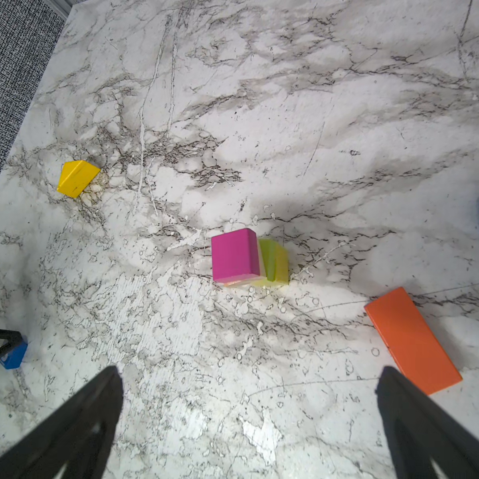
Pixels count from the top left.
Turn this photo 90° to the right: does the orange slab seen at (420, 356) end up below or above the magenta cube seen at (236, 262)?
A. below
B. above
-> A.
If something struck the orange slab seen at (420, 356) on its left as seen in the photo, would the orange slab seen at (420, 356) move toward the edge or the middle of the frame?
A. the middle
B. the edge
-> B.
